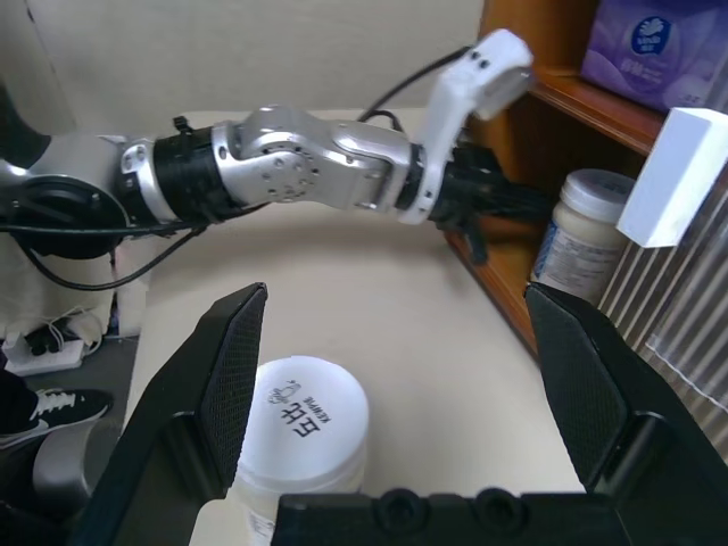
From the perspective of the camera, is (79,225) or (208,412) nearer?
(208,412)

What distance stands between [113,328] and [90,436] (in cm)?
93.8

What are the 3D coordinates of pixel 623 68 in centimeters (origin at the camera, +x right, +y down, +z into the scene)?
(16.6, -12.5, 27.5)

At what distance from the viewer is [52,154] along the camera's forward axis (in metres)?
0.268

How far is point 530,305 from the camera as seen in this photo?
109mm

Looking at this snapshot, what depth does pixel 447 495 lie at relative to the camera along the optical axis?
0.061 meters

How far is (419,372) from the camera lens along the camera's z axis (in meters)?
0.329

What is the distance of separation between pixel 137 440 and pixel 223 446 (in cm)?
1.7

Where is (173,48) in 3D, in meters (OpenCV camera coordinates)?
(-0.347, -0.420, 0.842)

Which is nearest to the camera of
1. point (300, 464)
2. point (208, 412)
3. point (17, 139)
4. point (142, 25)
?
point (208, 412)

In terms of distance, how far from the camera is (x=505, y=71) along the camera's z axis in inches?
10.12

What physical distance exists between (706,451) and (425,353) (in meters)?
0.283

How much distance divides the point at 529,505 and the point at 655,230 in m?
0.181

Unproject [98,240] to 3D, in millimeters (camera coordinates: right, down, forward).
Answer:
(-164, -19, 283)

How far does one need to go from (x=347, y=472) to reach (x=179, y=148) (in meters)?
0.218

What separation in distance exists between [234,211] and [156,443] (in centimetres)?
25.2

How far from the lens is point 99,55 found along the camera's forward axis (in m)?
0.823

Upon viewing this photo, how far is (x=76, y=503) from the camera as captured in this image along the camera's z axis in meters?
0.364

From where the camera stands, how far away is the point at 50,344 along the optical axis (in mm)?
1119

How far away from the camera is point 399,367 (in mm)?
331

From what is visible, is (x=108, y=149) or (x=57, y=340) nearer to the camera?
(x=108, y=149)

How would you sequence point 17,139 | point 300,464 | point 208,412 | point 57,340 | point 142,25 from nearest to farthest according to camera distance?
1. point 208,412
2. point 300,464
3. point 17,139
4. point 142,25
5. point 57,340
